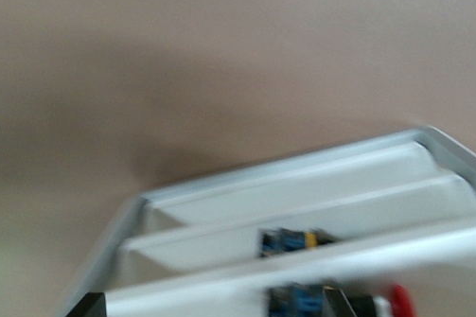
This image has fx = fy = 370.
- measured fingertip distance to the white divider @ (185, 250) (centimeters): 12.0
